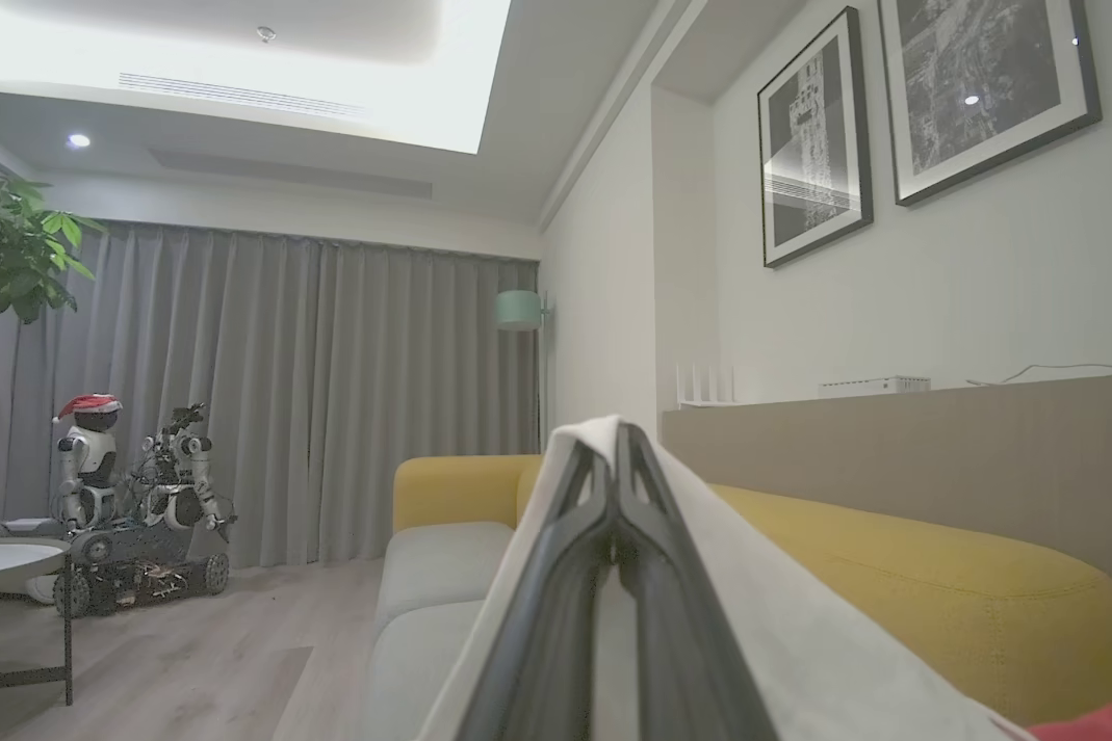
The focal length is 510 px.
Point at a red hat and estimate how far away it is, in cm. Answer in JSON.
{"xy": [91, 403], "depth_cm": 251.8}
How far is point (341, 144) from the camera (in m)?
2.771
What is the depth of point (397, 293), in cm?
343.4
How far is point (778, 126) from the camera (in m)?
1.612
